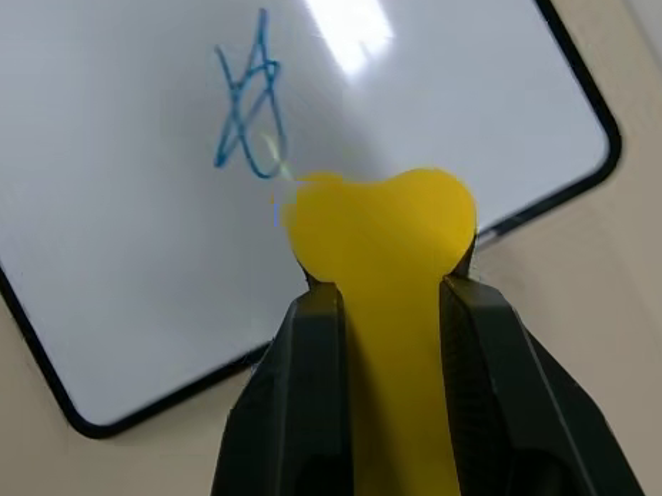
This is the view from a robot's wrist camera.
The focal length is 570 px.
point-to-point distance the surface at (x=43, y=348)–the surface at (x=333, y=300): 0.16 metres
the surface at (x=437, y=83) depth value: 0.20 metres
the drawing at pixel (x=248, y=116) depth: 0.20 metres
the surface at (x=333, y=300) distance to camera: 0.09 metres
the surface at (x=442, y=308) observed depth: 0.09 metres
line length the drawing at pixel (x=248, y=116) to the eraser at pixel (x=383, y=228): 0.12 metres
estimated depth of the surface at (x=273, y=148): 0.20 metres
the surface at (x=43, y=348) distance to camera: 0.21 metres
